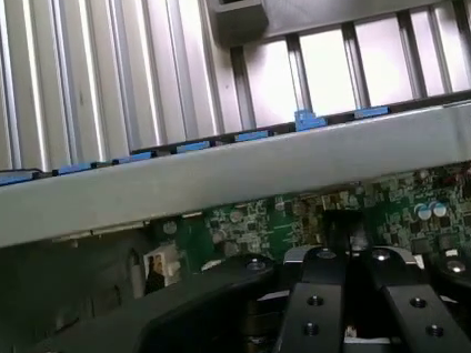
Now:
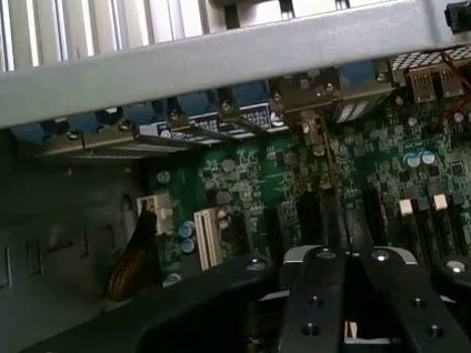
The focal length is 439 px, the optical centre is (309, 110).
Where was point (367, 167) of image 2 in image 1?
[377, 217]
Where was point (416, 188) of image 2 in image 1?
[426, 239]
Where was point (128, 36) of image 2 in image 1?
[131, 76]
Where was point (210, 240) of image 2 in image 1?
hidden
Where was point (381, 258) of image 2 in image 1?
on the gripper
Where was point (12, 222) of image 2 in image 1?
[18, 315]
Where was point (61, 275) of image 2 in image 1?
out of view
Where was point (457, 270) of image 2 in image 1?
on the gripper
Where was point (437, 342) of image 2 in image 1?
on the gripper
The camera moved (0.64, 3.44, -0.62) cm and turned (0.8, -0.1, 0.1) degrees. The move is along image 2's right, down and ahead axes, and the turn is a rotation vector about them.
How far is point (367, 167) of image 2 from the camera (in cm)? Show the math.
In image 1: (377, 217)
Lens distortion: small
Without the rotation = (377, 217) rotated by (-0.8, 0.1, -0.1) degrees = (378, 223)
Disparity in y = 223 - 167 = 56 px
Pixels from centre = 223 - 110 = 113 px
Depth = (focal length * move down - pixels from centre * move ahead) / disparity = (439 * 3.44 - 113 * (-0.62)) / 56 = (1510.16 - (-70.06)) / 56 = 1580.22 / 56 = 28.2 cm
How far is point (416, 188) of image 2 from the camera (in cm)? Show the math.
In image 1: (426, 239)
Lens distortion: small
Without the rotation = (426, 239) rotated by (-0.8, 0.1, -0.1) degrees = (428, 246)
Disparity in y = 246 - 188 = 58 px
Pixels from centre = 246 - 110 = 136 px
Depth = (focal length * move down - pixels from centre * move ahead) / disparity = (439 * 3.44 - 136 * (-0.62)) / 58 = (1510.16 - (-84.32)) / 58 = 1594.48 / 58 = 27.5 cm
